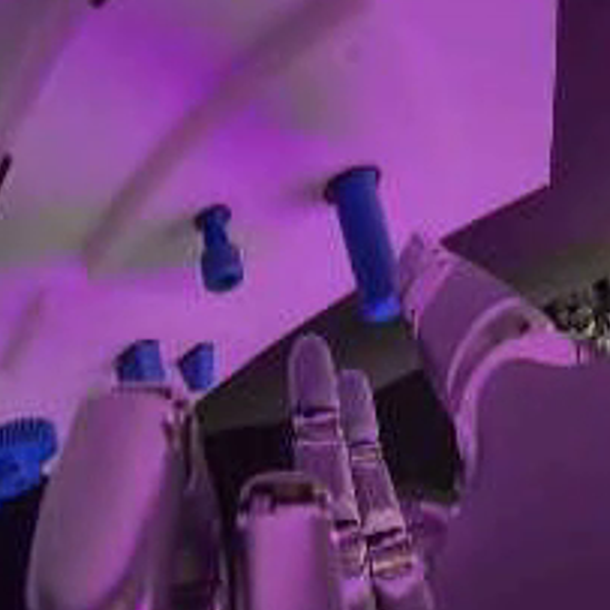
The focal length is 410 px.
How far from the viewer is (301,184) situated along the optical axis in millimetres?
152

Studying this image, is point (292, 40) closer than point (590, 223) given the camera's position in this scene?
Yes

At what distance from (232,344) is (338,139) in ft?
0.466

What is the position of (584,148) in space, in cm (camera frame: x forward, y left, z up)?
(18.8, -14.3, 8.0)

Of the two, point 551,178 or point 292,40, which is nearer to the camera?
point 292,40

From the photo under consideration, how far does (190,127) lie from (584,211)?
28.7cm

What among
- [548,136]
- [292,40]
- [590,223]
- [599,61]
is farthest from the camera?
[590,223]

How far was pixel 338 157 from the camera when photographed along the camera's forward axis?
14.6 centimetres

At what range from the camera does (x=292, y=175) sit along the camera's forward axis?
0.480 feet

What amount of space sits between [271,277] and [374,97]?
0.316ft

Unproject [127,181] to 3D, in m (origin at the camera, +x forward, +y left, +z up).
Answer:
(0.122, 0.053, 0.031)

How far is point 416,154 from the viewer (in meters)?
0.161

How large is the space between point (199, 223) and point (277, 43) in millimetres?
58

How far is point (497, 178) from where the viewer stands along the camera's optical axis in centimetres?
19.5

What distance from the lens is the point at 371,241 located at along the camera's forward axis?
0.140 m

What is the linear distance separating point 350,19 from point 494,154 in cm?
10.4

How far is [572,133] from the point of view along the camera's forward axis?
17.4 centimetres

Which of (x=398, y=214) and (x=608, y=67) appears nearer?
(x=608, y=67)

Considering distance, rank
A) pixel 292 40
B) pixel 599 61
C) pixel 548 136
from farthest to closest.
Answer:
pixel 548 136 → pixel 599 61 → pixel 292 40

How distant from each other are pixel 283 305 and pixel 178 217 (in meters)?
0.108

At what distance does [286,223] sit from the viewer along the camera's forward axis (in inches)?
6.74

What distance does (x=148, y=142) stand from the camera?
0.371 ft

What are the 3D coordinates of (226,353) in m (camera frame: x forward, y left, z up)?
(0.264, 0.050, -0.022)
